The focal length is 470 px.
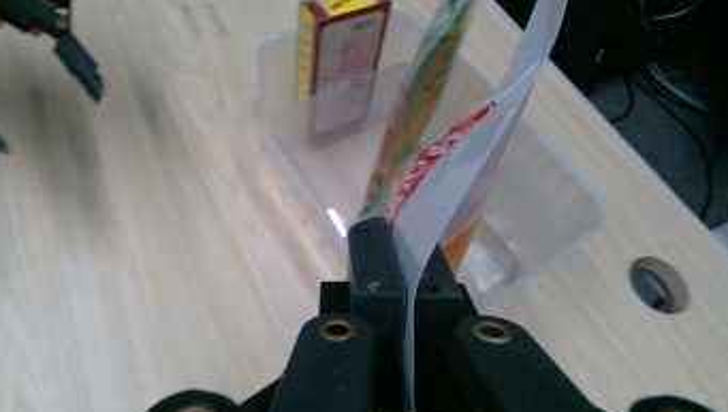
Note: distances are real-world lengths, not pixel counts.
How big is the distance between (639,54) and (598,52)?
0.180 meters

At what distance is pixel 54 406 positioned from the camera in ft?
0.865

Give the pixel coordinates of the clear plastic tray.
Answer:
(554,191)

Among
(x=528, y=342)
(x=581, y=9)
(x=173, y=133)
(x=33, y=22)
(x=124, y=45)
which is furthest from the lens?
(x=581, y=9)

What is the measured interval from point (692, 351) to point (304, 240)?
1.003ft

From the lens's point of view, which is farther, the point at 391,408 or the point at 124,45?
the point at 124,45

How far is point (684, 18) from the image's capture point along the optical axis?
1.494 meters

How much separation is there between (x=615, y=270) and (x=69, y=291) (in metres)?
0.412

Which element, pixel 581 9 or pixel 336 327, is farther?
pixel 581 9

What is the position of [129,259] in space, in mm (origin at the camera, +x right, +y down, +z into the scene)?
(-167, 38, 320)

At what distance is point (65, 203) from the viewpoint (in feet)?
1.100

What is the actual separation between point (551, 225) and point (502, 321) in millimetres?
266

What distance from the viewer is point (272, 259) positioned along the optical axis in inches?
13.30

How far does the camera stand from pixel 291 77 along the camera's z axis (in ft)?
1.190

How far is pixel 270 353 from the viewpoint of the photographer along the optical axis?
0.987 ft

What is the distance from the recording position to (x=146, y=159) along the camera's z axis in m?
0.368

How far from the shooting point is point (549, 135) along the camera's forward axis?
454mm

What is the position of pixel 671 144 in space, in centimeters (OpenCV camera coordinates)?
(97.9, -19.7, 152.8)
